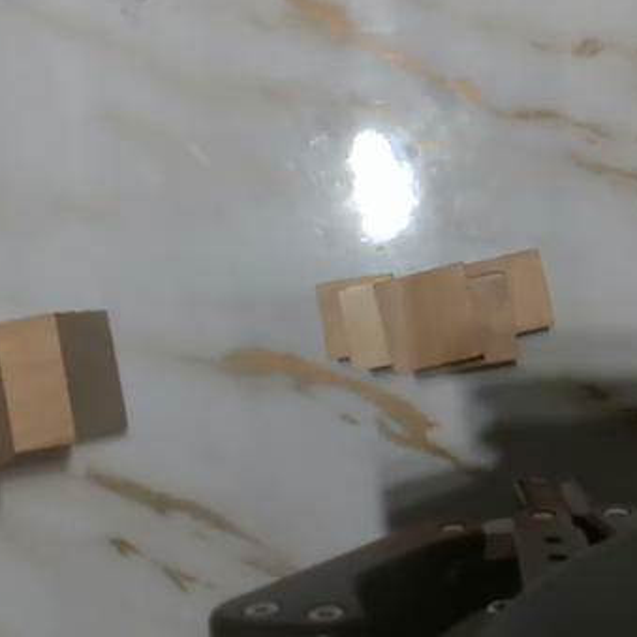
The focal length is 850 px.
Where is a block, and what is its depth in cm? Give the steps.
Location: (517, 267)
Opposite edges: (502, 258), (519, 331)
Apparent size = √((519 − 502)² + (331 − 258)²) = 75 px
Real size ≈ 2.9 cm
Depth = focal length × real size / apparent size = 850 × 2.9 / 75 = 32.9 cm
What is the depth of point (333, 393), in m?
0.355
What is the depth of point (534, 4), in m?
0.347
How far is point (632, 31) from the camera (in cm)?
34.7
